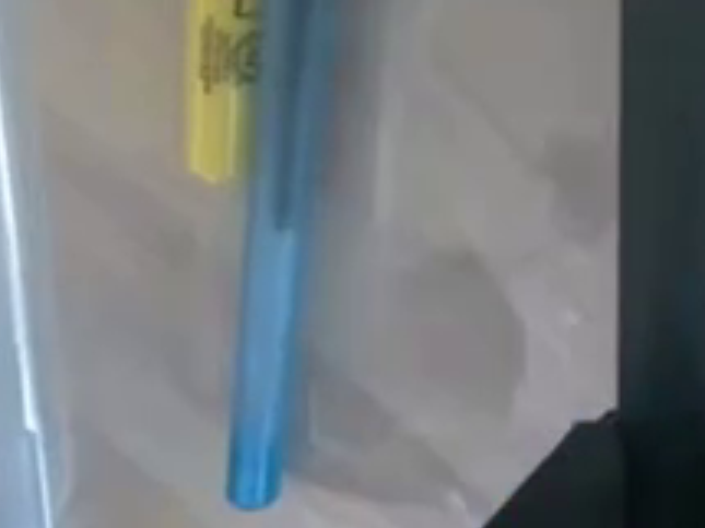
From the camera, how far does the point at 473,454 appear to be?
148 mm

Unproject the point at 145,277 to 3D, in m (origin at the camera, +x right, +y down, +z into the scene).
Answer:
(-0.029, 0.002, 0.164)

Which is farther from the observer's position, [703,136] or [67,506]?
[67,506]

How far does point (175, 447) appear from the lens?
0.178m

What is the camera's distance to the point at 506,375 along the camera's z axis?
0.140 metres

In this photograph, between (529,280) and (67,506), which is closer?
(529,280)

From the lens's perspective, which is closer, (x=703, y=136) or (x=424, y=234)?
(x=703, y=136)

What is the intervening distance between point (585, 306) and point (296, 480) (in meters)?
0.060

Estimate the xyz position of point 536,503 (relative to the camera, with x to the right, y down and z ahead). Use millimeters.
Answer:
(14, 18, 78)

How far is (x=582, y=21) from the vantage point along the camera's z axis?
11.5 cm

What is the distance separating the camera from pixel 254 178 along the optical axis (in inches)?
5.58

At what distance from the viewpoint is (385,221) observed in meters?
0.139

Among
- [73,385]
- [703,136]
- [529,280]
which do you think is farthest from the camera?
[73,385]

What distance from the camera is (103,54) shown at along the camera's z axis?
0.149m

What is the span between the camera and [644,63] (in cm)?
8.4

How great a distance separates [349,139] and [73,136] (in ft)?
0.145

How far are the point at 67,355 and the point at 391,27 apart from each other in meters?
0.084

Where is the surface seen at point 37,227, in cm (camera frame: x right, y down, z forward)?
(-4.5, -0.5, 17.0)

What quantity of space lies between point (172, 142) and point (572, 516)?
92 millimetres

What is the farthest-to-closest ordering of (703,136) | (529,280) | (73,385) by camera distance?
(73,385) → (529,280) → (703,136)

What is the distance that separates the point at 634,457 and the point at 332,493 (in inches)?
3.24

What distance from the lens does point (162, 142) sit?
0.152 metres

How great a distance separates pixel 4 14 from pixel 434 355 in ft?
0.241
